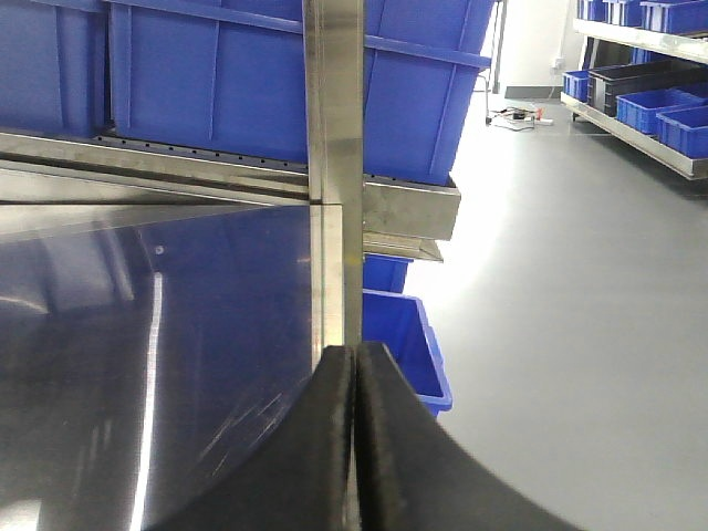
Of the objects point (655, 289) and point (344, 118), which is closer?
point (344, 118)

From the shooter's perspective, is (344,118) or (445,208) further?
(445,208)

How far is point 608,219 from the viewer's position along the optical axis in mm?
2637

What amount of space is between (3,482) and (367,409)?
270 mm

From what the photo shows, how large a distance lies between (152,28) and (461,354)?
1.31 metres

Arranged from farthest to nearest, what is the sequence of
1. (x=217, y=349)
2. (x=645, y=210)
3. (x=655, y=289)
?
(x=645, y=210), (x=655, y=289), (x=217, y=349)

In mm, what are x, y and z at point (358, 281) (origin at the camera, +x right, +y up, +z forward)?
(5, -39, 647)

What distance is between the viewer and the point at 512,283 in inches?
81.95

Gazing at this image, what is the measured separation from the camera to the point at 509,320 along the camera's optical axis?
185.2cm

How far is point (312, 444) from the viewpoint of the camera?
78mm

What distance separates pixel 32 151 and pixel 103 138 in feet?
0.27

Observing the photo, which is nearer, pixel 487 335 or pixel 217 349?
pixel 217 349

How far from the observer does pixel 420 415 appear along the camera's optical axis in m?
0.09

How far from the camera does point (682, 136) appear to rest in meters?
2.85

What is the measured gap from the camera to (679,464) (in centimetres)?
129.5

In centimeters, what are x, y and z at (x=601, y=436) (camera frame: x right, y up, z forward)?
(61.5, -46.9, 137.8)

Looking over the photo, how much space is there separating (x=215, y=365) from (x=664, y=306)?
196.2cm

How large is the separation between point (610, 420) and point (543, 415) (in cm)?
16.5

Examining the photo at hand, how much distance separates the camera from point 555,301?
1964 mm

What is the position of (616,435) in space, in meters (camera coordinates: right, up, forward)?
(0.655, -0.468, 1.382)

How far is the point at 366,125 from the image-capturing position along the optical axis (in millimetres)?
721

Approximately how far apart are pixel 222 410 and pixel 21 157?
20.03 inches

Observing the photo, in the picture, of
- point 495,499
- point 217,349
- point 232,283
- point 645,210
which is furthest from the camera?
point 645,210
